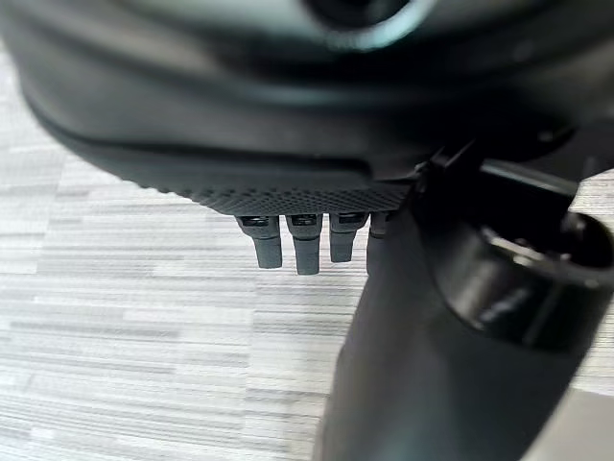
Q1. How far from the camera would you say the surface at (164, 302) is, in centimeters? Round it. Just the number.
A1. 69

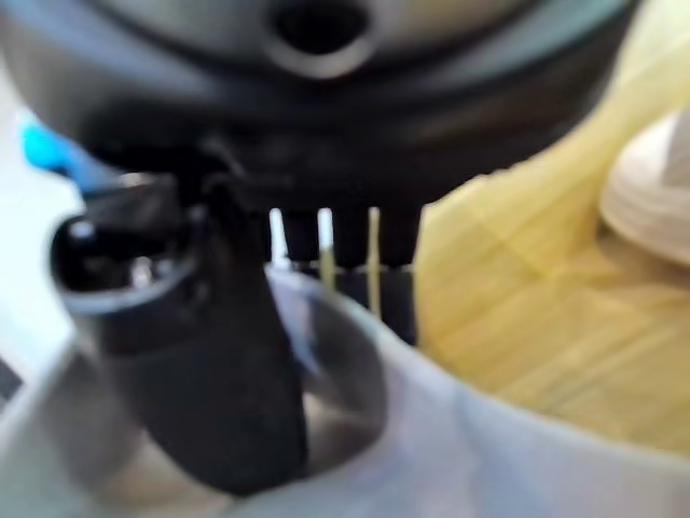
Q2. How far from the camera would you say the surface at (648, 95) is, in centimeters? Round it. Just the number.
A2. 12

